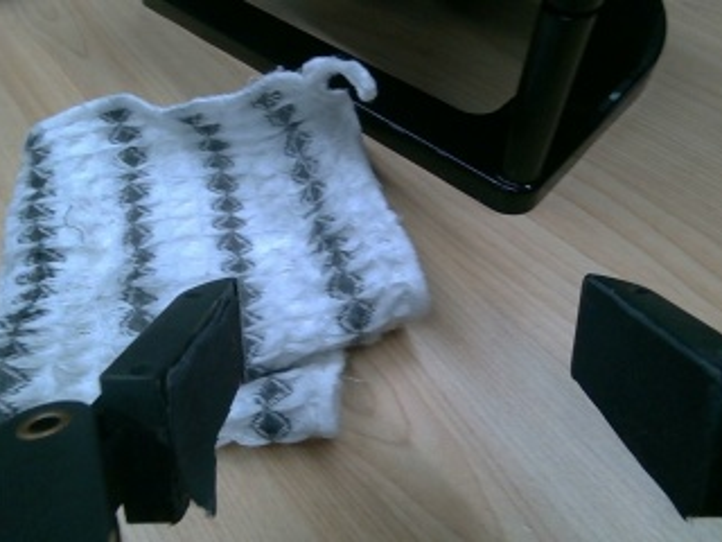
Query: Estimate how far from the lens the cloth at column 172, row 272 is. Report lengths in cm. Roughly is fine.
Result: 16
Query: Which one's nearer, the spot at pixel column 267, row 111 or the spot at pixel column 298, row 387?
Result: spot at pixel column 298, row 387
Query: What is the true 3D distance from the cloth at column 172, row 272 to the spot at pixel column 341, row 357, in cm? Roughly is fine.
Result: 6
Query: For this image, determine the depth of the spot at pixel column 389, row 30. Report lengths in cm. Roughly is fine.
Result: 28
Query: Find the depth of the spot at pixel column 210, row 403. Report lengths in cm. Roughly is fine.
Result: 8
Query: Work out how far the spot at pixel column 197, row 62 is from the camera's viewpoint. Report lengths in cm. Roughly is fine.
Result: 26
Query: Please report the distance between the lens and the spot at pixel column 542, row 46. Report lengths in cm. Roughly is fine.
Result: 15
